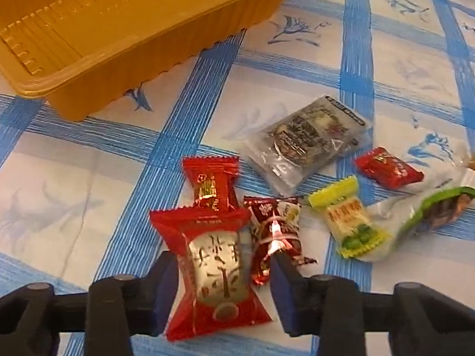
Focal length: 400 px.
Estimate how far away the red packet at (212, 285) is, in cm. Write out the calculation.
Physical size ≈ 6.1 cm
Opposite edges: (202, 208), (218, 330)
Apparent size = √((218 − 202)² + (330 − 208)²) = 123 px
Depth = focal length × physical size ÷ apparent size = 400 × 6.1 ÷ 123 = 19.8 cm
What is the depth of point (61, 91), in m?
0.218
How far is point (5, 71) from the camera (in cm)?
19.3
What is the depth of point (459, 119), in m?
0.295
